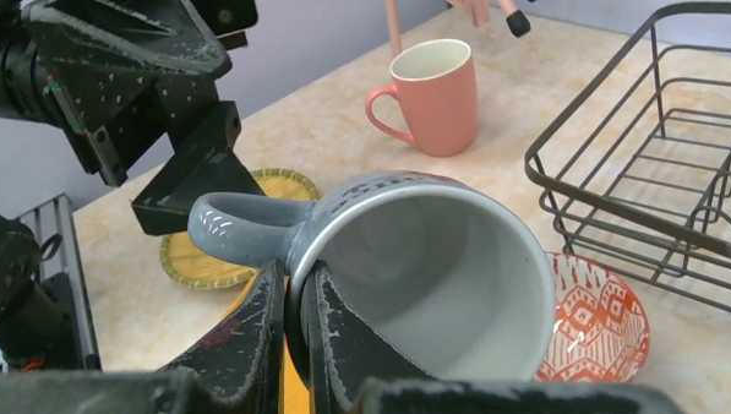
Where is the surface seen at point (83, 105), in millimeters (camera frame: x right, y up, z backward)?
(-126, 45, -224)

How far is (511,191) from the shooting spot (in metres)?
0.52

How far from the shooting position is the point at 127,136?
0.27 meters

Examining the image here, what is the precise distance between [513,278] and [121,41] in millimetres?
160

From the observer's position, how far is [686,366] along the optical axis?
35.1cm

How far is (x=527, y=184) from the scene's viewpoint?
20.38 inches

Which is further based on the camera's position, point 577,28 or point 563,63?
point 577,28

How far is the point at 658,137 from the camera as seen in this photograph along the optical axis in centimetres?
52.0

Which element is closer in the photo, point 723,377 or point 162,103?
point 162,103

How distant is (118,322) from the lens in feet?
1.68

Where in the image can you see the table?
(137, 325)

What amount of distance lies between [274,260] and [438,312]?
59mm

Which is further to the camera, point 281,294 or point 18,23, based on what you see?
point 18,23

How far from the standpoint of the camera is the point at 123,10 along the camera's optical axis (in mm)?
205

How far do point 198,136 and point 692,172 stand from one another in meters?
0.41

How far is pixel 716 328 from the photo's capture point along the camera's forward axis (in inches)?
14.42

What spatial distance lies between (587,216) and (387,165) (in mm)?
214

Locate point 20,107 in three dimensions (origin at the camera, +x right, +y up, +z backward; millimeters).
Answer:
(-190, 55, -272)
